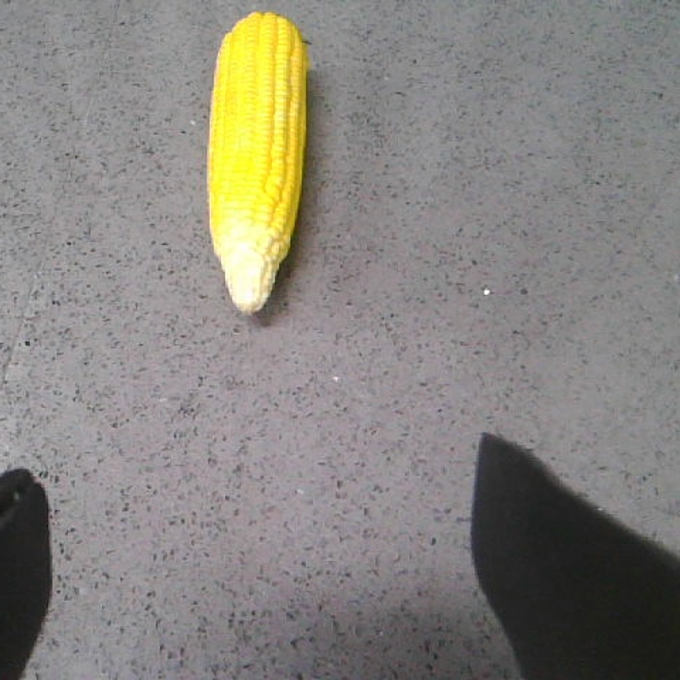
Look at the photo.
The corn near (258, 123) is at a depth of 338 mm.
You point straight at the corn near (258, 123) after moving 2 mm to the left and 43 mm up.
